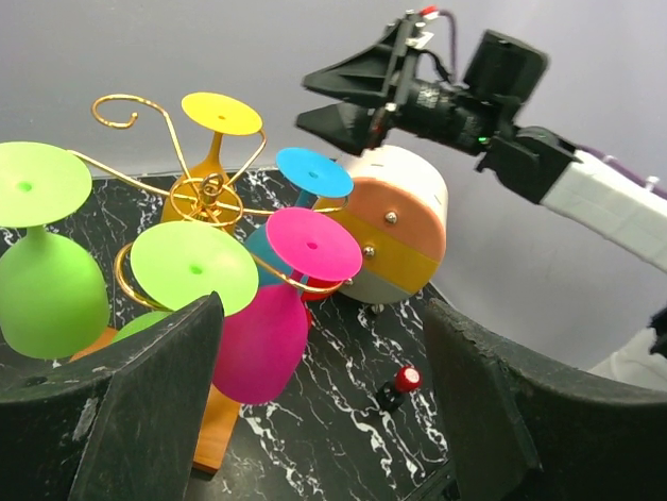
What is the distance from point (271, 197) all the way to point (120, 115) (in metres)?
0.331

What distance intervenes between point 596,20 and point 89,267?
0.793 m

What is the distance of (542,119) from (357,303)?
0.471 meters

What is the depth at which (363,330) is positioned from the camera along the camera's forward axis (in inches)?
29.41

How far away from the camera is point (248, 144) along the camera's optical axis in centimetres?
93.4

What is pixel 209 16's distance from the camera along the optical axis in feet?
2.264

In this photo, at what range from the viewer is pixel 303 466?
1.736ft

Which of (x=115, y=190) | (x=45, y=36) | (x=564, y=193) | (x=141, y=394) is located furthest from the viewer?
(x=115, y=190)

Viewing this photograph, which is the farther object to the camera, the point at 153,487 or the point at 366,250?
the point at 366,250

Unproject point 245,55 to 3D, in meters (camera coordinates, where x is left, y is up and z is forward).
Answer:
(0.166, 0.368, 0.781)

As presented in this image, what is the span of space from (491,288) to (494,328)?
8.7 centimetres

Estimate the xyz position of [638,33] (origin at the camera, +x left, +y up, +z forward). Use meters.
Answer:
(-0.457, 0.325, 0.625)

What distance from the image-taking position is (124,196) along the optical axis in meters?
0.733

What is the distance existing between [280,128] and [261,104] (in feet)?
0.299

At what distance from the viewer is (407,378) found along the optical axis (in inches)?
24.00

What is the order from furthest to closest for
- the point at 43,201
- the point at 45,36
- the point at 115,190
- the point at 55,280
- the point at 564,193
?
the point at 115,190 > the point at 45,36 > the point at 564,193 > the point at 55,280 > the point at 43,201

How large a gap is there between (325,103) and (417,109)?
609 millimetres

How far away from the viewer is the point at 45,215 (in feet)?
0.787

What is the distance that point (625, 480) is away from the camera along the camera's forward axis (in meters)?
0.053

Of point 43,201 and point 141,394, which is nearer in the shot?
point 141,394

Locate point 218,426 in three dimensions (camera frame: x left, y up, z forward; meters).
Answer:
(0.140, -0.213, 0.499)

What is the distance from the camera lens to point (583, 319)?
0.761m

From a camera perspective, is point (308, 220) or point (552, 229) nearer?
point (308, 220)
